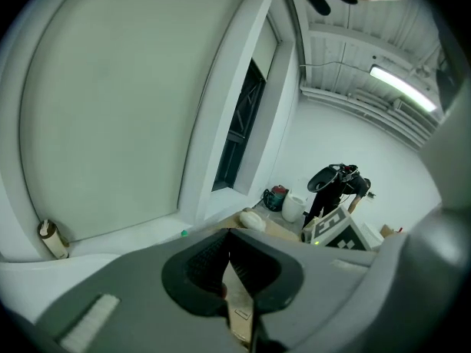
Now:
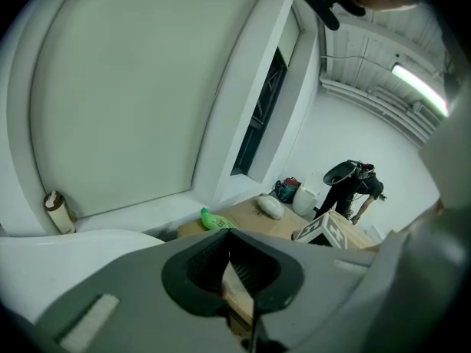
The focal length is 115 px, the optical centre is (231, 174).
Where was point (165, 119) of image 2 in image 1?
[143, 148]
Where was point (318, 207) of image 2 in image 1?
[307, 212]
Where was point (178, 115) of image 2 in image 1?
[155, 143]
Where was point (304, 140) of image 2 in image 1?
[288, 148]
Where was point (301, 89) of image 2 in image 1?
[280, 100]
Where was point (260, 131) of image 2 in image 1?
[242, 144]
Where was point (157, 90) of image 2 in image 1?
[132, 122]
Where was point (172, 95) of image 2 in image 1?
[147, 125]
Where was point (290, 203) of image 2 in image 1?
[280, 211]
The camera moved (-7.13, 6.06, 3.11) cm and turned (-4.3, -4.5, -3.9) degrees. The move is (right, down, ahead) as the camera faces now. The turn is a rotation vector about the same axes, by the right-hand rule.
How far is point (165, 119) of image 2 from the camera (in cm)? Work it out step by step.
Same point in image 1: (143, 148)
Lens distortion: too large to triangulate
Depth ≈ 43.4 cm
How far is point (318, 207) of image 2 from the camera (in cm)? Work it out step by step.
Same point in image 1: (307, 212)
Lens distortion: too large to triangulate
Depth ≈ 227.9 cm
